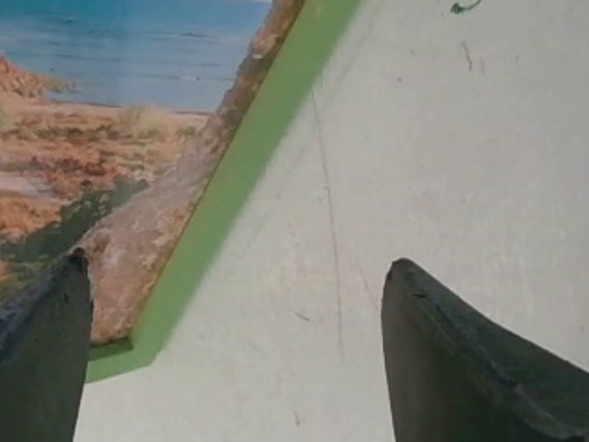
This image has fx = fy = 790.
camera-nearest of the point at (x=420, y=24) and the point at (x=425, y=431): the point at (x=425, y=431)
Euclidean distance the point at (x=310, y=136) to the point at (x=588, y=357): 14.4 cm
the point at (x=403, y=304) vs the point at (x=301, y=313) nearer: the point at (x=403, y=304)
the point at (x=310, y=136) z-depth: 34.3 cm
measured depth of the point at (x=588, y=357): 32.3 cm
range to the point at (x=422, y=145): 32.1 cm
estimated 3D distance, the point at (x=403, y=304) to the point at (x=301, y=313): 24.9 cm
